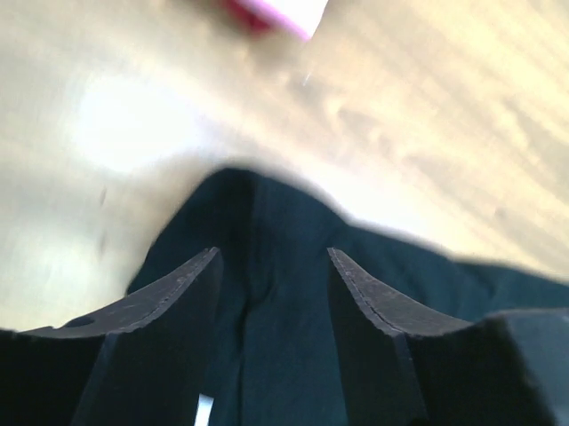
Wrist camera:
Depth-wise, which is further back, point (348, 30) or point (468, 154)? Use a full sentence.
Comparing point (468, 154) and point (348, 30), the more distant object is point (468, 154).
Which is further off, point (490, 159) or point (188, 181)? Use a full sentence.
For point (490, 159) versus point (188, 181), the deeper object is point (490, 159).
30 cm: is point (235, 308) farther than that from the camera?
nope
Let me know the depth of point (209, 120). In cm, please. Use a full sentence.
Point (209, 120) is at a depth of 19.3 cm.
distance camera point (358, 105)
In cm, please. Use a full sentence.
Point (358, 105) lies at roughly 22.0 cm from the camera.
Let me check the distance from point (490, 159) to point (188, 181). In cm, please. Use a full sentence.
From point (490, 159) to point (188, 181) it is 21.8 cm.
